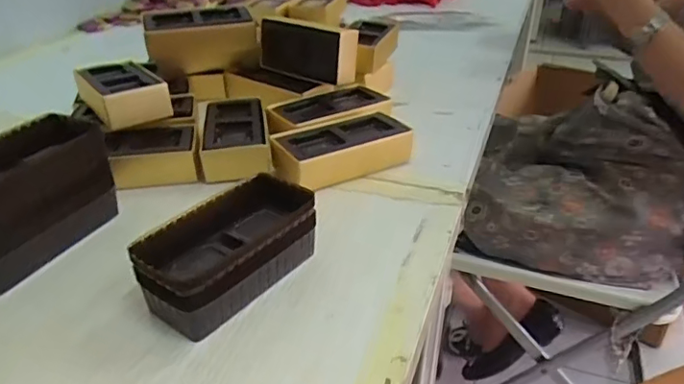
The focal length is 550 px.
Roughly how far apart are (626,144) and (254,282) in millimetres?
676

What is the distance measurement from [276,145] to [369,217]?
0.105 m

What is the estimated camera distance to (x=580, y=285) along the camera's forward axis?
2.688ft

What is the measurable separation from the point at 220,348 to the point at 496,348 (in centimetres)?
87.1

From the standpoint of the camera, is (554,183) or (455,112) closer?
(455,112)

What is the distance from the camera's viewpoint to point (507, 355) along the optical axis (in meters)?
1.076

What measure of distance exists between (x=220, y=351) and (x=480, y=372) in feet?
2.890

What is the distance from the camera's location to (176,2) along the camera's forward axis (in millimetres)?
1018

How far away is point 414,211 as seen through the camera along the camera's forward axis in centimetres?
43.7

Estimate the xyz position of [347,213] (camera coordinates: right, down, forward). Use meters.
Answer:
(0.004, 0.017, 0.433)

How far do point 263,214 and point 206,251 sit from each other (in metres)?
0.046

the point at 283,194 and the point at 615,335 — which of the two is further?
the point at 615,335

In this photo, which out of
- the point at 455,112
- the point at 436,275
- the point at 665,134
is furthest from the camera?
the point at 665,134

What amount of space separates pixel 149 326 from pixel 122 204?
0.477 feet

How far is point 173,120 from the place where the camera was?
49.8 cm

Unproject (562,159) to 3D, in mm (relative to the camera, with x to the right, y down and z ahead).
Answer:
(350, -51, 876)

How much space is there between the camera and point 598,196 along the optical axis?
79.2 centimetres

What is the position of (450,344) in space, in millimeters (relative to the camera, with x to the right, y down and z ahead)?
(246, 347, 1260)

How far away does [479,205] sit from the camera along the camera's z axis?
0.828 meters

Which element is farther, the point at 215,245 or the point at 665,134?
the point at 665,134

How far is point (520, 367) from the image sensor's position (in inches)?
41.81

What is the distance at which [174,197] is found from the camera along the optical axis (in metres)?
0.459

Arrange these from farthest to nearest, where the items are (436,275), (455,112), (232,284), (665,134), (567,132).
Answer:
(567,132) → (665,134) → (455,112) → (436,275) → (232,284)
